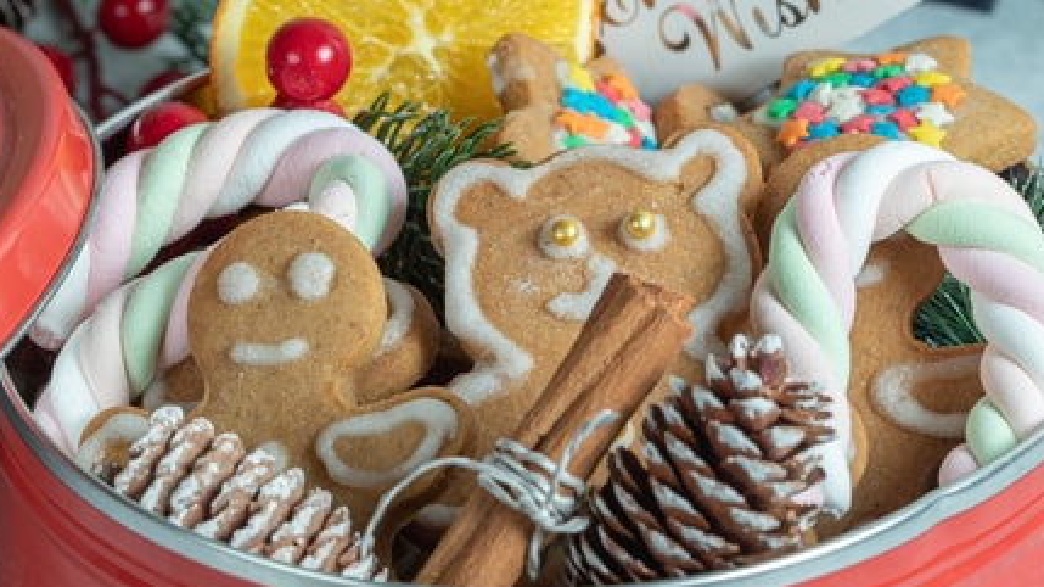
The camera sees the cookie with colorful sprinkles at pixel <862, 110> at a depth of 26.0 inches.
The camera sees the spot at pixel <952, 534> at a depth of 21.9 inches.
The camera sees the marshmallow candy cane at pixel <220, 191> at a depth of 25.0 inches.
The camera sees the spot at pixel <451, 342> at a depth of 24.8 inches.
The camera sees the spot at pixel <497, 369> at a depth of 23.7 inches.
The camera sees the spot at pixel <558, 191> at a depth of 24.4 inches.
